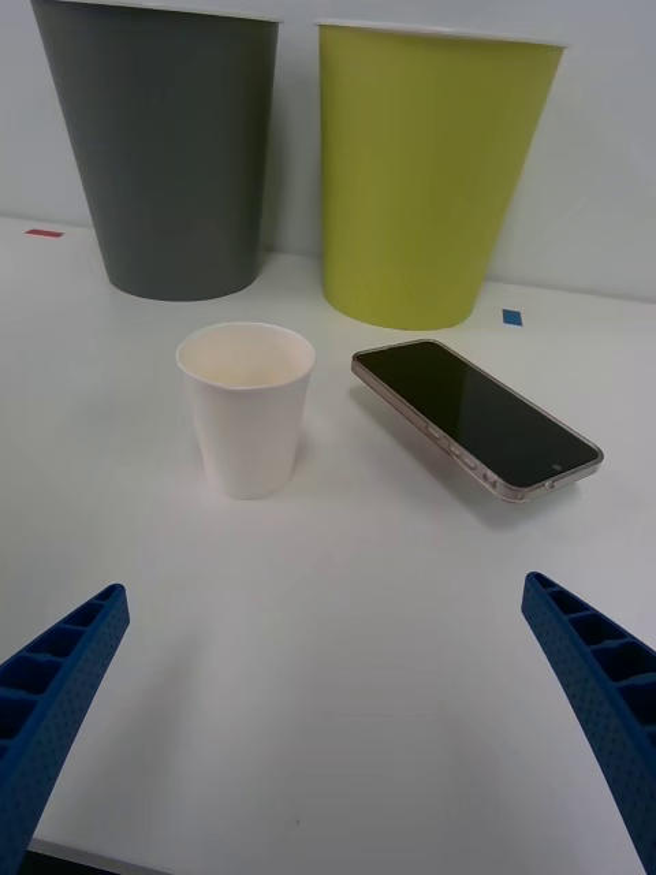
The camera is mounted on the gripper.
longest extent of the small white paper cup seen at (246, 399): 4 inches
